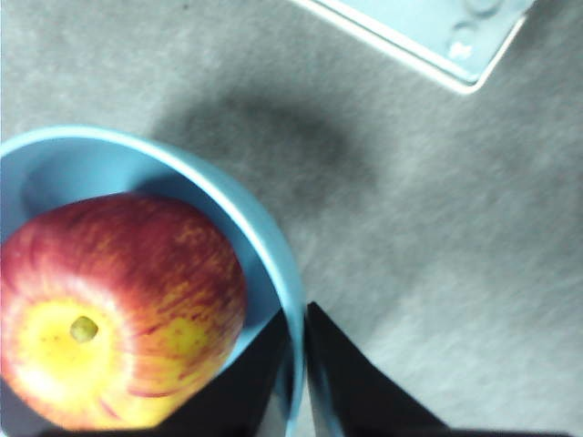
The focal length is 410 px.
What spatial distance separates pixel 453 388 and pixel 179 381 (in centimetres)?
10.0

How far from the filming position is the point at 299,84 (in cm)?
14.5

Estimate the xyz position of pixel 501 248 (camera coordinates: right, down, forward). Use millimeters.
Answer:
(67, 10, 137)

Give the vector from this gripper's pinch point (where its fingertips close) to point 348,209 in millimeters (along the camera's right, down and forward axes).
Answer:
(17, -32, 26)

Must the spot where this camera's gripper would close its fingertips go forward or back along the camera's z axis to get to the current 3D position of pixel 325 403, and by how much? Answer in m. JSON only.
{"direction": "back", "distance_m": 0.036}

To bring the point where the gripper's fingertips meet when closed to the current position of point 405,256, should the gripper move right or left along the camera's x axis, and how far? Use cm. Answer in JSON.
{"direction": "right", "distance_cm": 3.7}

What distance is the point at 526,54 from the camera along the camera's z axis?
125 mm

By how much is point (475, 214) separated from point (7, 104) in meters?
0.201

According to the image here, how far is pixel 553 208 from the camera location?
0.130 metres

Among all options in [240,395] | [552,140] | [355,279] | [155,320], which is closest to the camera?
[240,395]

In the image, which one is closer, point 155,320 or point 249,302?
point 155,320

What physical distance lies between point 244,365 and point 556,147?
11.3 centimetres

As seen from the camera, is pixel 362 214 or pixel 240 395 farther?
pixel 362 214

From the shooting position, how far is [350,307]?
0.510 ft

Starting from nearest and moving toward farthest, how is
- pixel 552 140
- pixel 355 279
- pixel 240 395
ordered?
pixel 240 395
pixel 552 140
pixel 355 279

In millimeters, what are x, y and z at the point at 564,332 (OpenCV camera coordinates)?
(88, 38, 136)

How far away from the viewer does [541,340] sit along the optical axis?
0.139 m

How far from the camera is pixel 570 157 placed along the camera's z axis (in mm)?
127

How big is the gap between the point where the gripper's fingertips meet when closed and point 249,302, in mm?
29

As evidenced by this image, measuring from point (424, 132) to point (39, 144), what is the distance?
4.56 inches

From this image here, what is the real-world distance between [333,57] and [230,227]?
2.66 inches

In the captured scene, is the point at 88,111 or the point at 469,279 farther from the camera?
the point at 88,111

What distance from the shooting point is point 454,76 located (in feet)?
0.306

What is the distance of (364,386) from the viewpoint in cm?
7.7

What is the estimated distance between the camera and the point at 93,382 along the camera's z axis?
4.06 inches

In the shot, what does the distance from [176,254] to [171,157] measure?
0.028 metres

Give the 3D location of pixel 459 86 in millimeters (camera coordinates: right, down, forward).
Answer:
(37, -30, 95)
